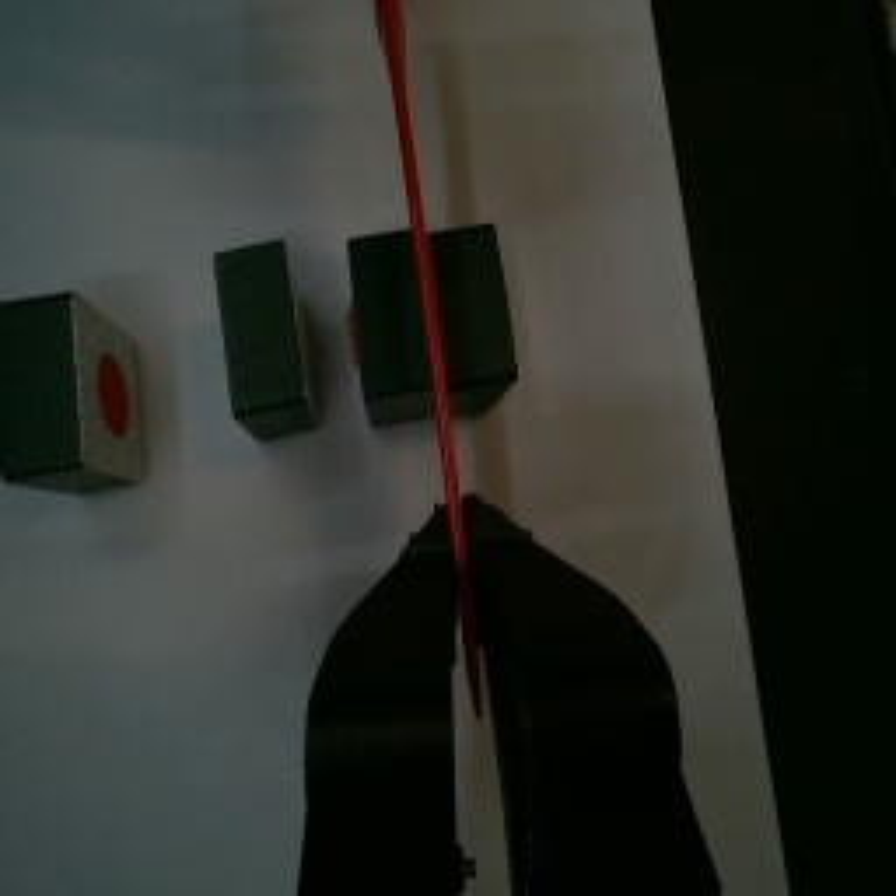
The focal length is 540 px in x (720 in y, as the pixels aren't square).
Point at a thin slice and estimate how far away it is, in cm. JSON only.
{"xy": [260, 334], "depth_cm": 13.2}
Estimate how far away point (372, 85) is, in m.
0.180
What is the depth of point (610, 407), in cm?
17.3
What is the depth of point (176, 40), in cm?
17.7
